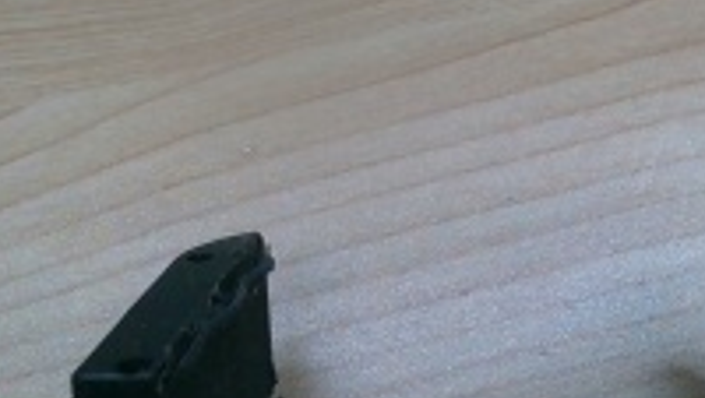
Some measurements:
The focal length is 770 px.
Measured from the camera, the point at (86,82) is 16.8 cm away.
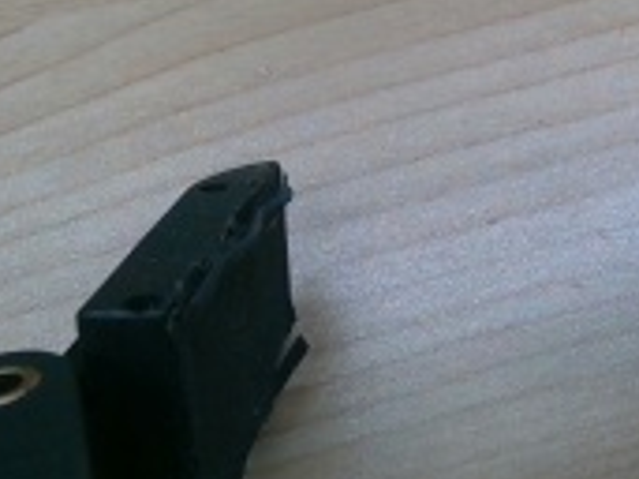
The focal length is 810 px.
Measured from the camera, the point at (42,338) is 14.7 cm away.
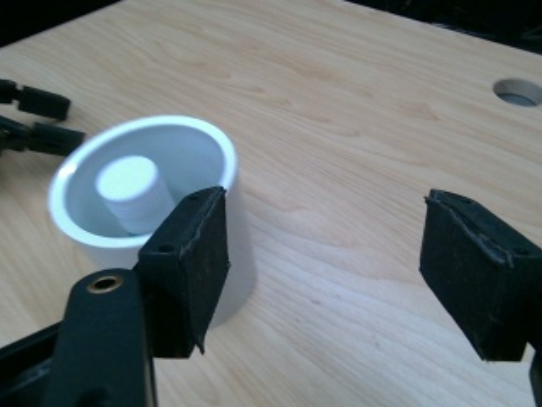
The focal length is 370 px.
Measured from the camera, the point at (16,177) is 33.0 cm away.
